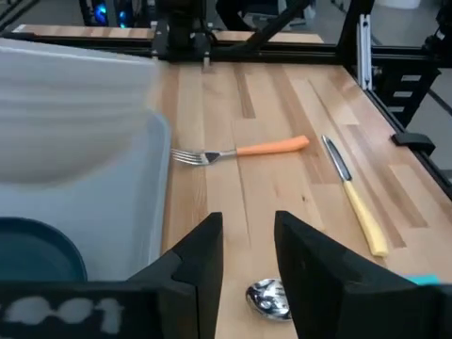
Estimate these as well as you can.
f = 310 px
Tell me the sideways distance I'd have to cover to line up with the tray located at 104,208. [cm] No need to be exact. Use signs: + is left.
+15
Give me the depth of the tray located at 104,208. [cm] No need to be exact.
35
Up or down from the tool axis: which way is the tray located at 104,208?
down
